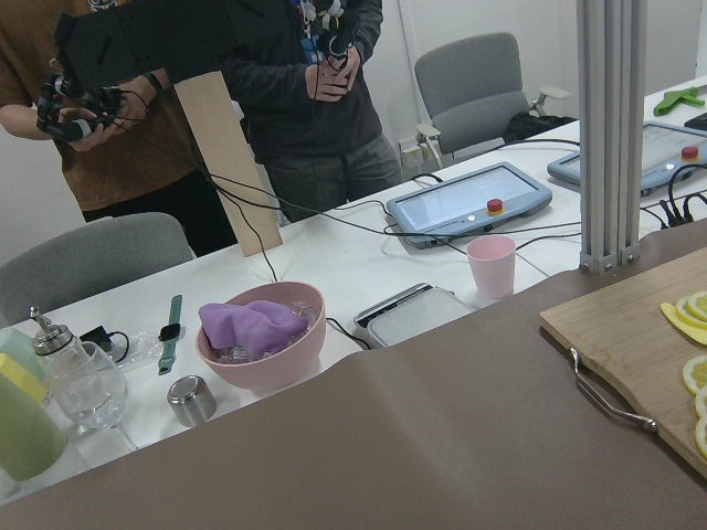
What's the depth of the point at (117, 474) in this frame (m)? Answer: 0.557
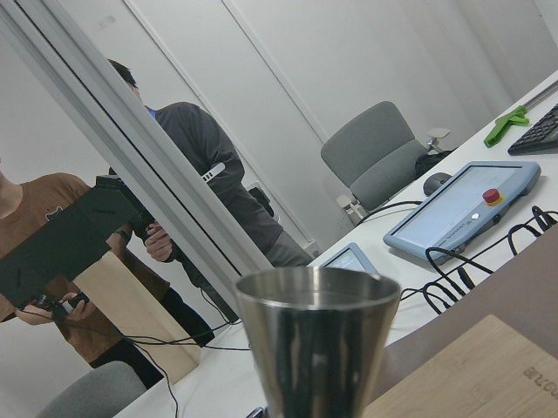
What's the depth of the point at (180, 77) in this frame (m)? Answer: 2.224
